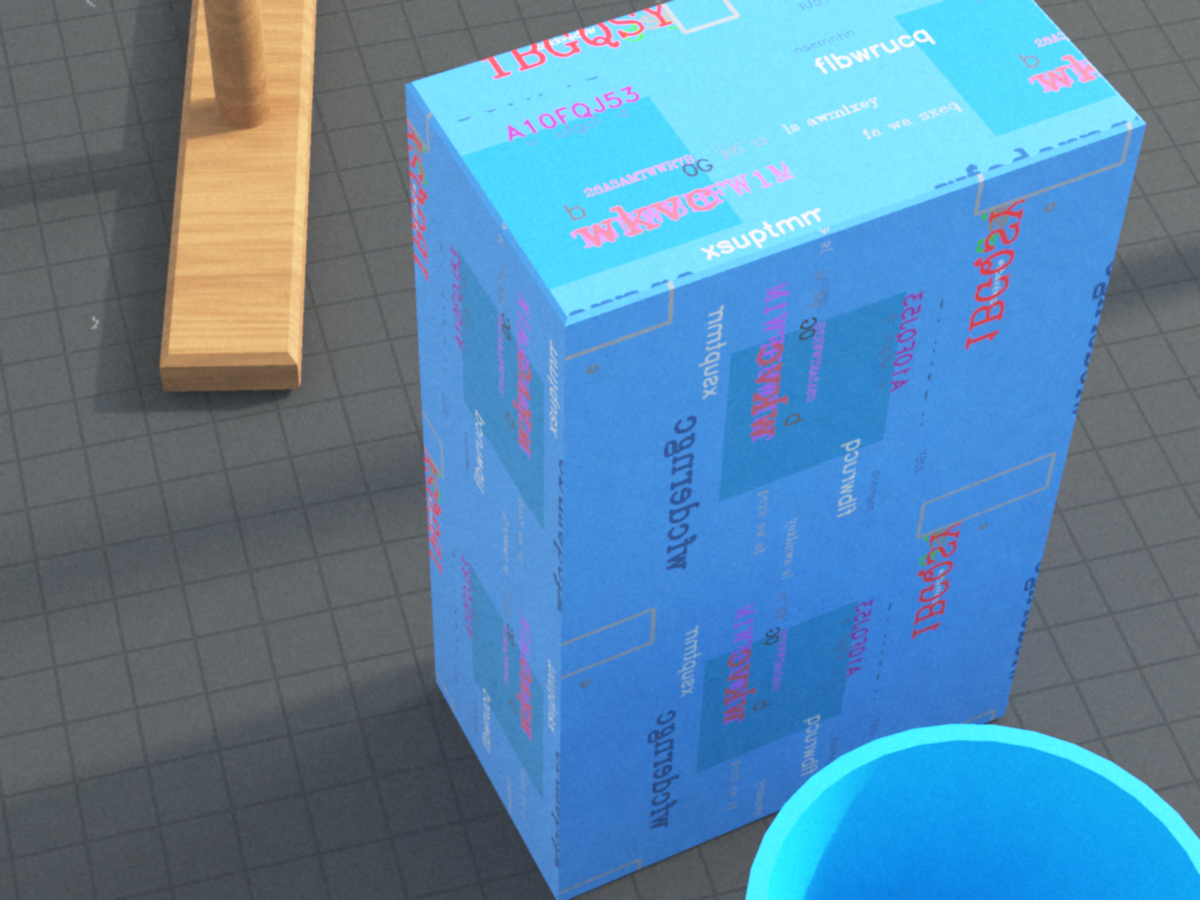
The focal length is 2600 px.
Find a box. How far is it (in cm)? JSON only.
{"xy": [746, 392], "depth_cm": 40.3}
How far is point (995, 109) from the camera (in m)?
0.40
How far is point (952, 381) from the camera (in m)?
0.43
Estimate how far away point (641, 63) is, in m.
0.41
